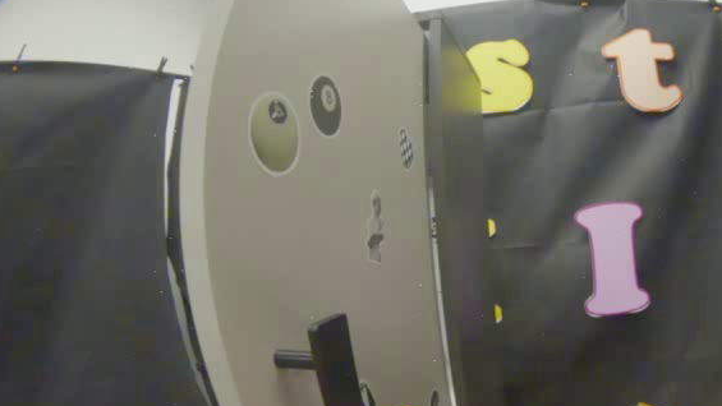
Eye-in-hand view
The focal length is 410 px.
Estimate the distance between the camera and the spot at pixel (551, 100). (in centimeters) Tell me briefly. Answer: Roughly 89.1 cm from the viewpoint.
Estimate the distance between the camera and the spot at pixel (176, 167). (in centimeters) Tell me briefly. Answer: Roughly 137.3 cm from the viewpoint.
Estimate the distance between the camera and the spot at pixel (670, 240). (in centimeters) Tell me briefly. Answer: Roughly 71.3 cm from the viewpoint.
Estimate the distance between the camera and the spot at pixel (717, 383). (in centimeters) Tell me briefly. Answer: Roughly 59.3 cm from the viewpoint.
